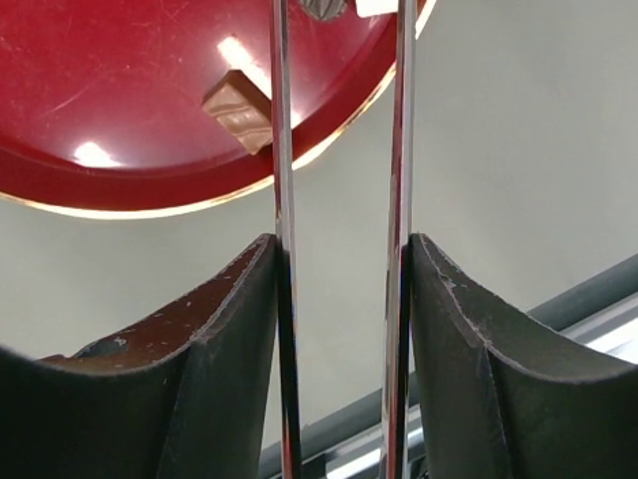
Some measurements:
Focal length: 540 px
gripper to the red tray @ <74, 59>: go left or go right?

Horizontally, the red tray @ <74, 59> is offset from the gripper to the left.

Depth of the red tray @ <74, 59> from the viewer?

Seen from the camera, the red tray @ <74, 59> lies at a depth of 24.3 centimetres.

